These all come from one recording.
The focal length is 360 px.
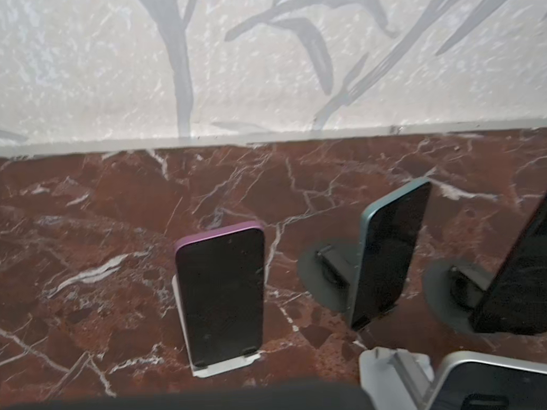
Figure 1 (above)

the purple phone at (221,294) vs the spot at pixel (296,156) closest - the purple phone at (221,294)
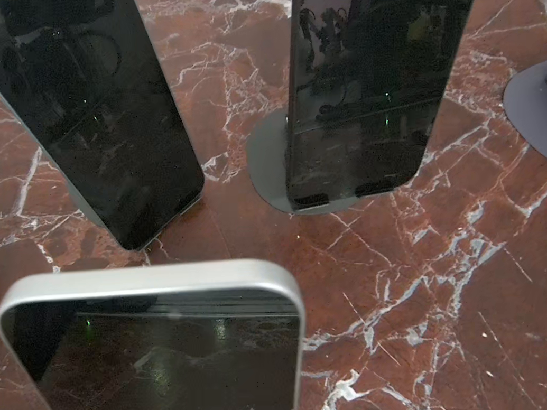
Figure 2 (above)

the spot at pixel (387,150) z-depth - 204mm
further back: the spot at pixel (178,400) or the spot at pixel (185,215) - the spot at pixel (185,215)
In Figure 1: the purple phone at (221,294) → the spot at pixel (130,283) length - 151mm
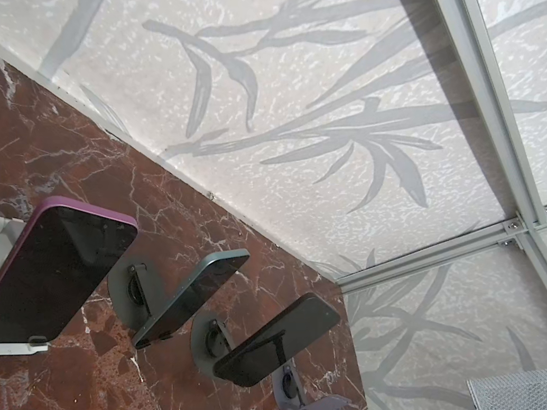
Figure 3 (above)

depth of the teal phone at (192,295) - 338mm
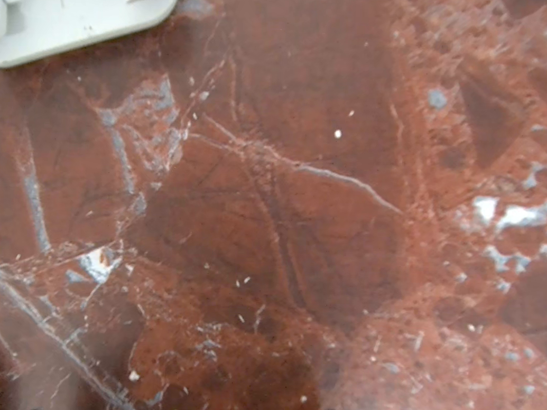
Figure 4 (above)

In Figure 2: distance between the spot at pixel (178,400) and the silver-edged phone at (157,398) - 6mm
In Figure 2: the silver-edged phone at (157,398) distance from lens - 89mm
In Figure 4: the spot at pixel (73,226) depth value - 97mm
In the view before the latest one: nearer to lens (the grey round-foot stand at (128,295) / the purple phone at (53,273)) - the purple phone
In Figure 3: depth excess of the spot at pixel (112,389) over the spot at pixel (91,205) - 113mm
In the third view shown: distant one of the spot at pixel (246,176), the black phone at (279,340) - the spot at pixel (246,176)
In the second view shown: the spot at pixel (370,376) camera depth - 206mm
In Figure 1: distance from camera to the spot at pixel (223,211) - 454mm
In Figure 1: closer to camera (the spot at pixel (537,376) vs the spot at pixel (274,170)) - the spot at pixel (537,376)
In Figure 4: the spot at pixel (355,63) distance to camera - 111mm
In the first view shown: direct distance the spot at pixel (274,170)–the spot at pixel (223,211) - 98mm
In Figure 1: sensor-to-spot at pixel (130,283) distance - 375mm
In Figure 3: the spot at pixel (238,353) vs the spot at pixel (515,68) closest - the spot at pixel (238,353)
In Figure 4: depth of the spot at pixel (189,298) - 99mm
